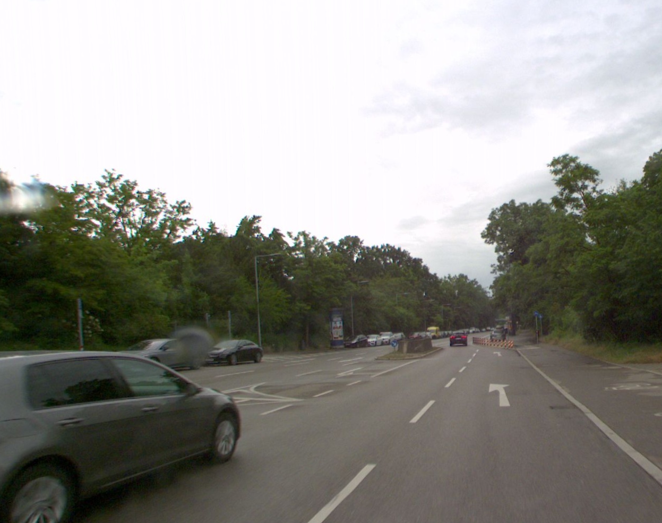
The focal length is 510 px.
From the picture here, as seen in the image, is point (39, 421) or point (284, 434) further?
point (284, 434)

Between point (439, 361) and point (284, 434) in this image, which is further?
point (439, 361)

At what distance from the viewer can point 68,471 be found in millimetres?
4588

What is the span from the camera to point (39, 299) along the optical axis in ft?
98.9

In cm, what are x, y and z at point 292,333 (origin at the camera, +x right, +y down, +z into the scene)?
(-330, 701, 5304)

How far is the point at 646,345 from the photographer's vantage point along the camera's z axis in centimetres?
2110

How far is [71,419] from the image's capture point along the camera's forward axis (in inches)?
184

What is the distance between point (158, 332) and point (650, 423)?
106 ft

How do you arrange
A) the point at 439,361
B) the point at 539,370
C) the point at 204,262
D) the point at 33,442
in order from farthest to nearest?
the point at 204,262 > the point at 439,361 > the point at 539,370 > the point at 33,442

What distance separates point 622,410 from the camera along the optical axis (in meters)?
8.11

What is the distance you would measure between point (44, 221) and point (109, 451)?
27537 mm

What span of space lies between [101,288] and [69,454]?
33.0m

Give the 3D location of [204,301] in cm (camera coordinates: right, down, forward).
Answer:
(-884, 319, 4272)

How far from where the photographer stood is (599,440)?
20.4ft

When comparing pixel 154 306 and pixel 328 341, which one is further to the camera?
pixel 328 341

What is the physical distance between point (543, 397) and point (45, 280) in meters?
26.1

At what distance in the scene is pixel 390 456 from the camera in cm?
639

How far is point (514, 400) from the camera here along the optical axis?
10.9 m

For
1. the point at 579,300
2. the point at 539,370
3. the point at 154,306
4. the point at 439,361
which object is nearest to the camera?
the point at 539,370

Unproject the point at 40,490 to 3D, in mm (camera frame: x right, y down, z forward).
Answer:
(-2023, 1666, 4277)

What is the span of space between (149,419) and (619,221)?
78.1 feet

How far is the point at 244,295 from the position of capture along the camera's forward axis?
46045 millimetres

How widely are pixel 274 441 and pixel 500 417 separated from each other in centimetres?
394
